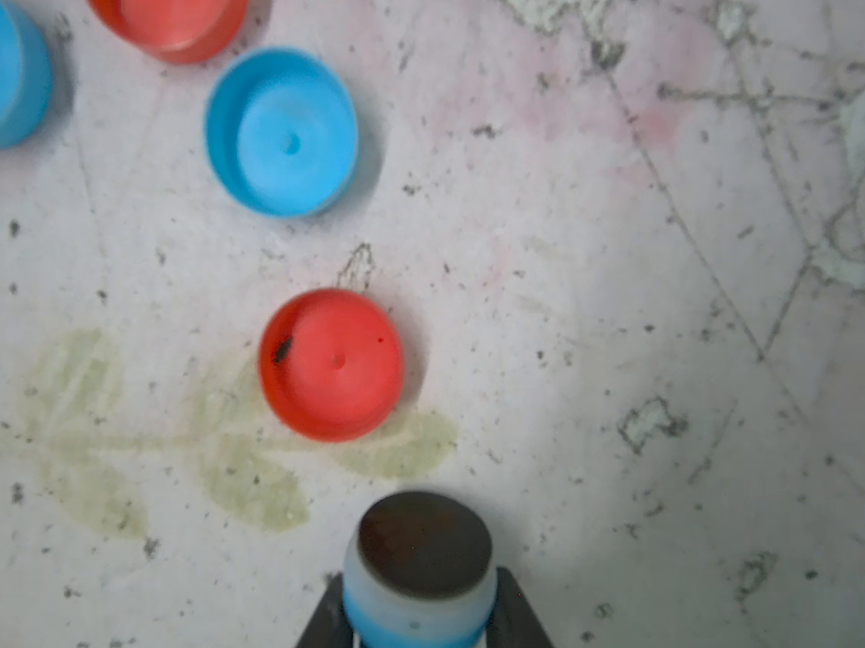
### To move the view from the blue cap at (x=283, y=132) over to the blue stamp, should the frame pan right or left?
Right.

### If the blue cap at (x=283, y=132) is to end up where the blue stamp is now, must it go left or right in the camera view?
Right.

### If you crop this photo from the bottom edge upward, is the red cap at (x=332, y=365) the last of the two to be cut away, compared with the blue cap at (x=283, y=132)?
No.

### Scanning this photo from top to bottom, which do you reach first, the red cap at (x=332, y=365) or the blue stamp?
The red cap.

